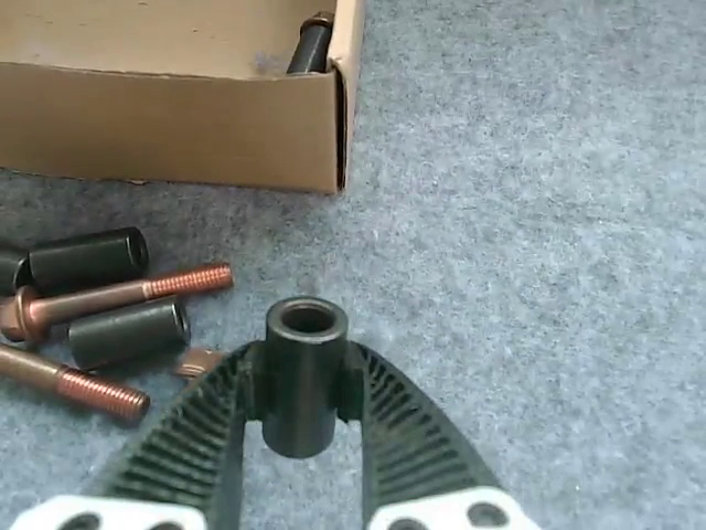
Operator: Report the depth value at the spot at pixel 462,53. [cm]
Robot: around 23.9 cm
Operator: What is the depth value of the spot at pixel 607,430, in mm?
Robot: around 167 mm
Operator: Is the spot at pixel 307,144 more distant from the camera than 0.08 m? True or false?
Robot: true
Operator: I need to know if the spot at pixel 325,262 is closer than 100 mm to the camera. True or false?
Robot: false
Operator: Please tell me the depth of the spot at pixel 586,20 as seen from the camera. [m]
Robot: around 0.250 m
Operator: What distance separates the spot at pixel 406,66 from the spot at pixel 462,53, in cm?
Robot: around 2.9 cm
